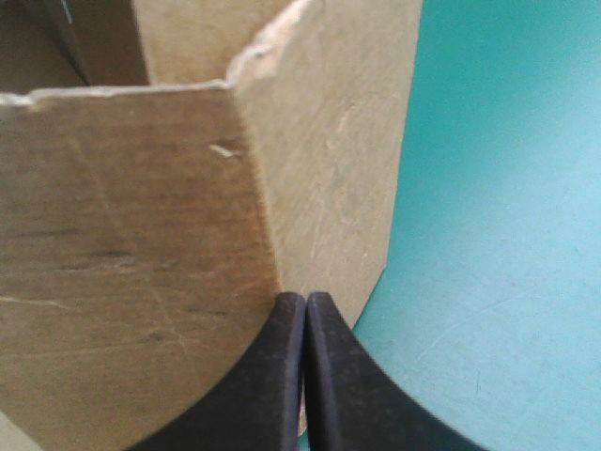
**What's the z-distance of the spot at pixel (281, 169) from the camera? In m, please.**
0.100 metres or so.

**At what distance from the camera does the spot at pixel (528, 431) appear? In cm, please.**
Looks like 21.3 centimetres.

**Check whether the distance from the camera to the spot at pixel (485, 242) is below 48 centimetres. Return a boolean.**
true

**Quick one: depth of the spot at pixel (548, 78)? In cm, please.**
It's roughly 32.4 centimetres from the lens.

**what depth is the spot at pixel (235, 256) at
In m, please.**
The depth is 0.105 metres.

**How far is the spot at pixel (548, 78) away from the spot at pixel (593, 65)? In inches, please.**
About 1.3 inches.

